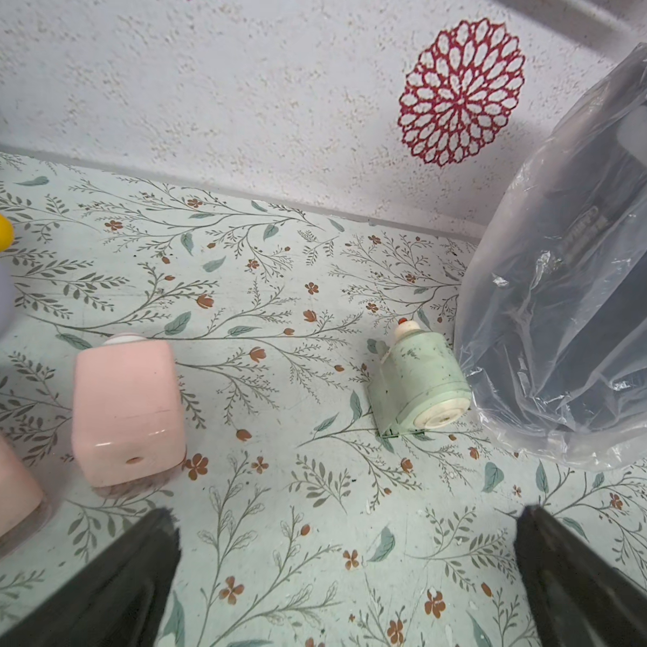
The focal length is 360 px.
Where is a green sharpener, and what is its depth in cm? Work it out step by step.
Pixel: (418, 392)
Edges: (399, 324), (429, 429)
Size in the image = sqrt((429 - 399)**2 + (429 - 324)**2) = 109 px
Actual size ~ 8.7 cm
Depth = focal length * actual size / size in the image = 360 * 8.7 / 109 = 28.7 cm
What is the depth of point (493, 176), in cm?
56.8
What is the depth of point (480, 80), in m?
0.457
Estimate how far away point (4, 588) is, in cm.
19.6
